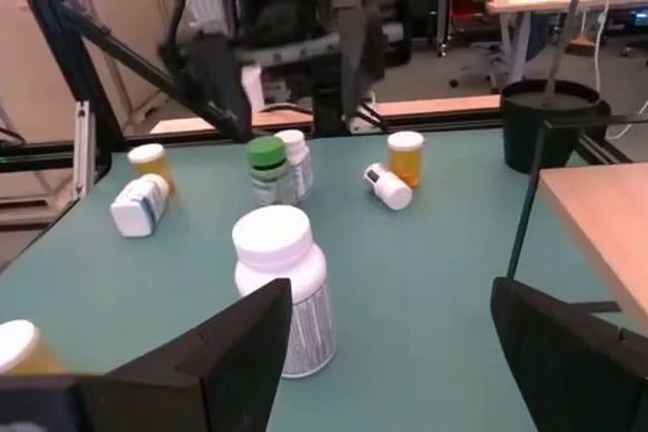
How far the fingers are from the white cap @ 272,232? Roughly is fine. 16 centimeters
